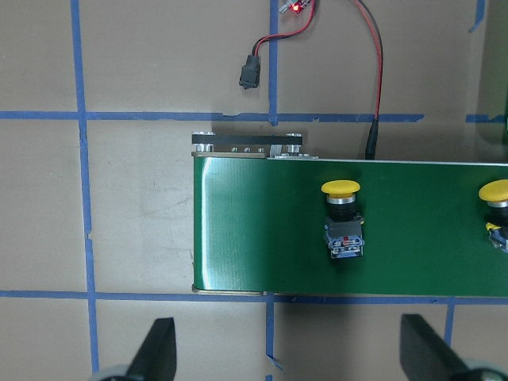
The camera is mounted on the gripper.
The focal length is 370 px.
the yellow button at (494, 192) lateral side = right
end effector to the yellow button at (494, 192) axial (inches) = 9.1
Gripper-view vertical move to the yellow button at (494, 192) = up
